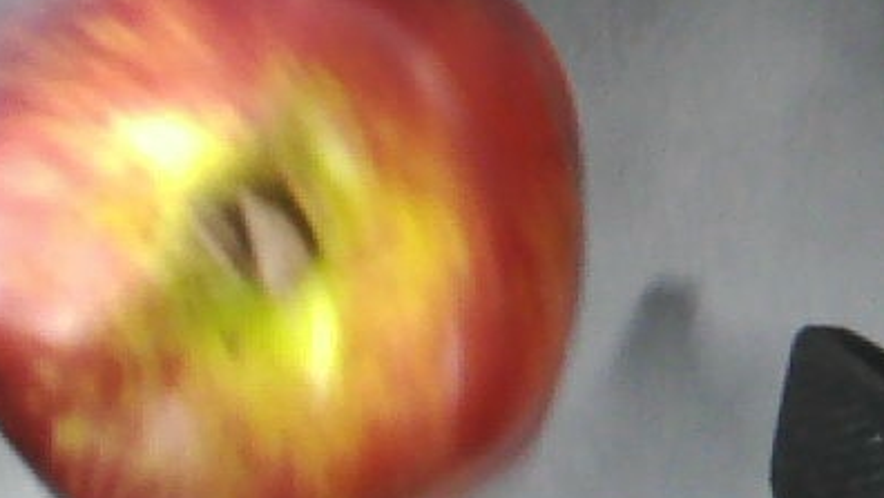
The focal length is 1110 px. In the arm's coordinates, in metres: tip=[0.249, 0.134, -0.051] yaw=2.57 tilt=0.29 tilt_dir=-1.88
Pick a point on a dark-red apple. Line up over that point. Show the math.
Dark-red apple: at (246, 224)
Going straight down, the gripper lands at: (373, 415)
Gap right in the image ≈ -0.012 m
Gap up in the image ≈ 0.023 m
Image right, in the arm's axes = (cos(yaw), sin(yaw)) = (cos(2.57), sin(2.57)) = (-0.841, 0.541)
Image up, in the arm's axes = (-sin(yaw), cos(yaw)) = (-0.541, -0.841)
Move = gap right · image right + gap up · image up = -0.012 · (-0.841, 0.541) + 0.023 · (-0.541, -0.841) = (-0.002, -0.026) m
New position = tip + move = (0.249, 0.134) + (-0.002, -0.026) = (0.247, 0.108) m
Length of the move = √((-0.002)² + (-0.026)²) = 0.026 m
Lined up before the move (within 0.02 m)? 0.026 ≥ 0.02, so no
